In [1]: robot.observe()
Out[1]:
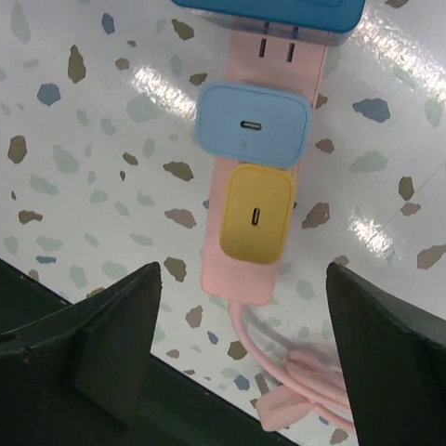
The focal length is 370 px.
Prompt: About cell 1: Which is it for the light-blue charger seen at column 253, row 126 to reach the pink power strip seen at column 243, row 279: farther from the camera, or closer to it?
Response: farther

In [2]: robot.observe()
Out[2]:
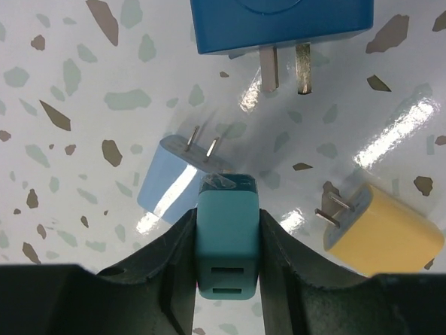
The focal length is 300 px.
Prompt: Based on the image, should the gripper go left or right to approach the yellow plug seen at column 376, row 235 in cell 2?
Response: right

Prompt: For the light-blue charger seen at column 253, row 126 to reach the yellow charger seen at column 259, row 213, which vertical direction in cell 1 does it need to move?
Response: down

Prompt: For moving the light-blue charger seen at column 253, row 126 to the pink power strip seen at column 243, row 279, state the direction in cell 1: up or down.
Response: down

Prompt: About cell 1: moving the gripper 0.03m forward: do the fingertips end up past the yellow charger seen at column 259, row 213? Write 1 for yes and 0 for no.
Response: 1

